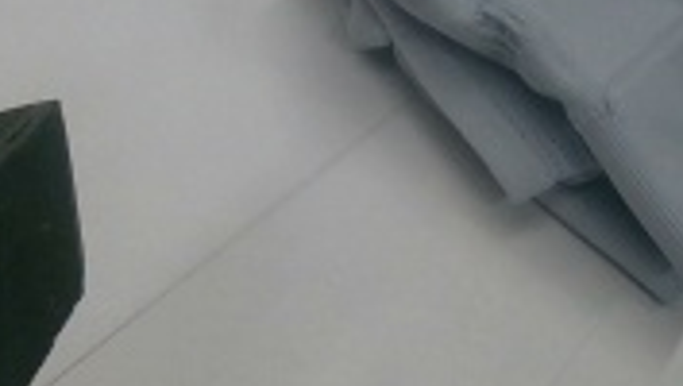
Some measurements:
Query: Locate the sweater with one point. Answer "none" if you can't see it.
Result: (x=569, y=1)
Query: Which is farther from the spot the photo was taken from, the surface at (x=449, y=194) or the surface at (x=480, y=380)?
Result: the surface at (x=449, y=194)
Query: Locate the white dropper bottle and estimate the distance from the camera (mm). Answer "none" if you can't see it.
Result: none
